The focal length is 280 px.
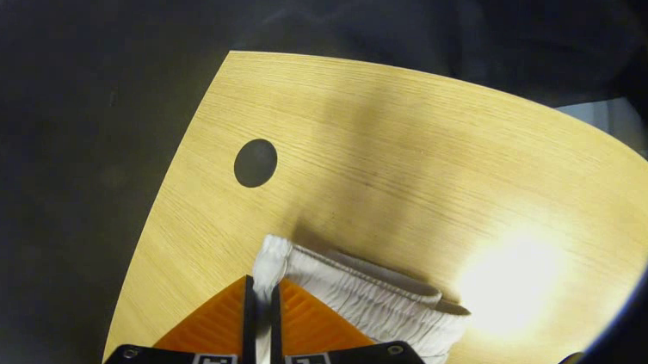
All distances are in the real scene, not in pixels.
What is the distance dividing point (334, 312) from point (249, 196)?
16.3cm

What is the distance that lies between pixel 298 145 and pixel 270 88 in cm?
8.8

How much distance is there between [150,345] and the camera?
23.9cm

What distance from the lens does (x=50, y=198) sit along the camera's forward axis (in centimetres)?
16.0

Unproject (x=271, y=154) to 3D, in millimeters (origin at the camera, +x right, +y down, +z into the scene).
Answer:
(-48, -29, 248)

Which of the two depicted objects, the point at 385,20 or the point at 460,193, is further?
the point at 385,20

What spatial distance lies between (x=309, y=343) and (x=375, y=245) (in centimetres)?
11.8

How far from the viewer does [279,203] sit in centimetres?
23.1

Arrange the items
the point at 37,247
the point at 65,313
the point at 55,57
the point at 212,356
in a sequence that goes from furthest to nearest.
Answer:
the point at 65,313
the point at 37,247
the point at 55,57
the point at 212,356

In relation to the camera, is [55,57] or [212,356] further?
[55,57]

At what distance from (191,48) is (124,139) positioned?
5.55 inches

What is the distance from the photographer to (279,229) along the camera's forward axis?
225 millimetres

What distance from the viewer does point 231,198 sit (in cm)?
25.2

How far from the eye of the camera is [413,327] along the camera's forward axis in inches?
5.50

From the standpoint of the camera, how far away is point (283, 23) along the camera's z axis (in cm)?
32.2

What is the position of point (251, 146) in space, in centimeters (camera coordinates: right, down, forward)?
(-7.0, -3.9, 25.9)

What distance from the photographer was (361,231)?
0.200 meters
